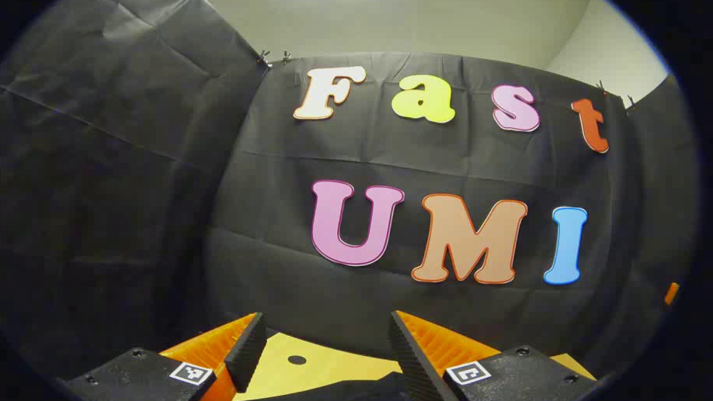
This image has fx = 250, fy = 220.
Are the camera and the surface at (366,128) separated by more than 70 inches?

no

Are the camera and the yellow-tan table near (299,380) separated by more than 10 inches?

yes

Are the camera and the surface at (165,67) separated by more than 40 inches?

no

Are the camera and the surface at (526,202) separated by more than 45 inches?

no

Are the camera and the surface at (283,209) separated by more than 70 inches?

no

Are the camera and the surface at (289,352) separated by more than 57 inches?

no

